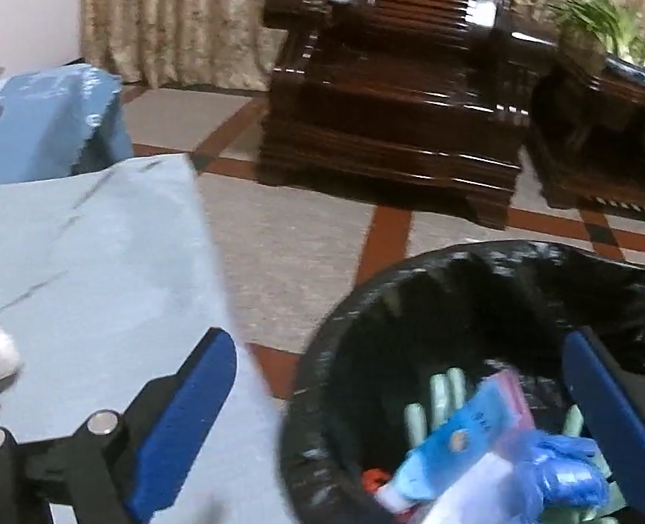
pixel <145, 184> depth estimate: 44 cm
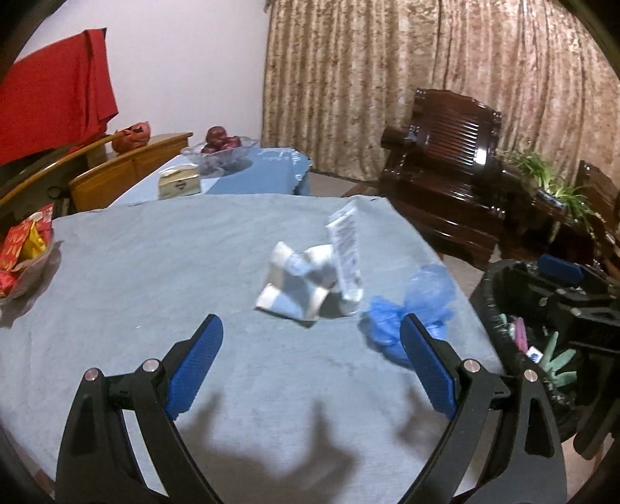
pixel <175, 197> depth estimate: 53 cm
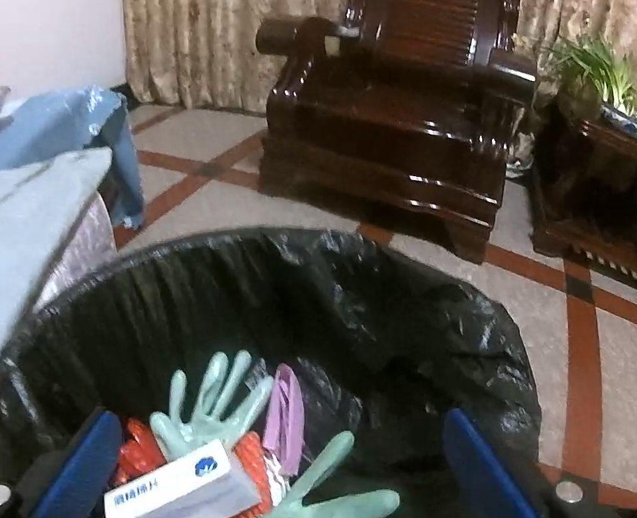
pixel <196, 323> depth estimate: 33 cm
